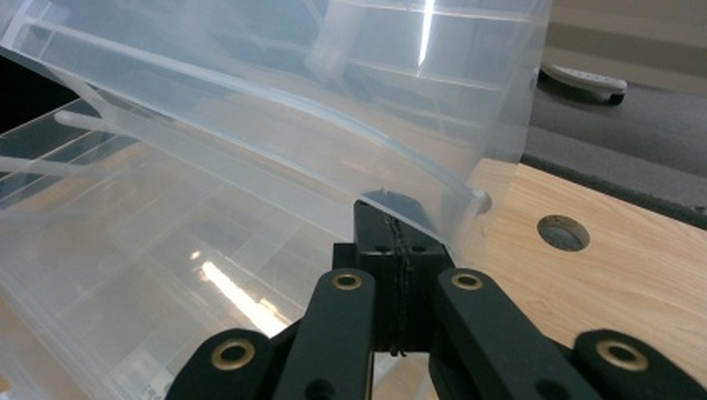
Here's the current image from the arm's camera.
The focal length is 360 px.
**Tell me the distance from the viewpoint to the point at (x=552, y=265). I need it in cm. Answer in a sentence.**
The point at (x=552, y=265) appears at a camera distance of 34.8cm.

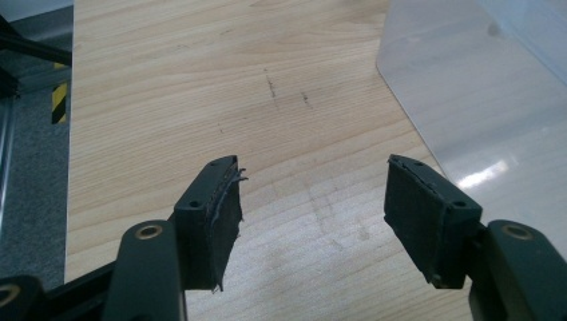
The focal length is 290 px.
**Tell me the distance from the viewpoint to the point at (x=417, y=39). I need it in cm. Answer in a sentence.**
The point at (x=417, y=39) appears at a camera distance of 16.1cm.

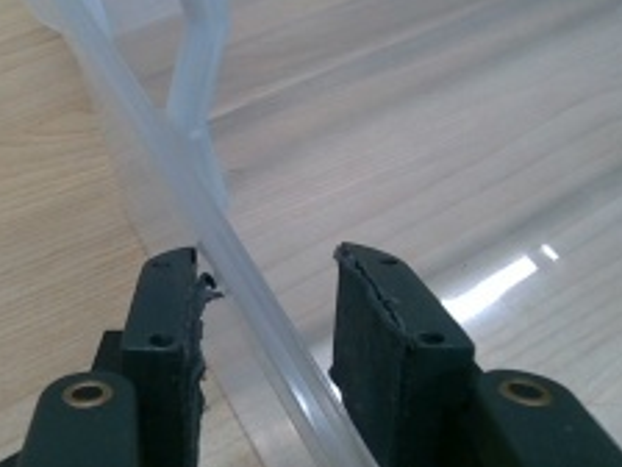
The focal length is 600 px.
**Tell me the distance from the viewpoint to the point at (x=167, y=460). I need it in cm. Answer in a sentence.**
The point at (x=167, y=460) appears at a camera distance of 7.6cm.

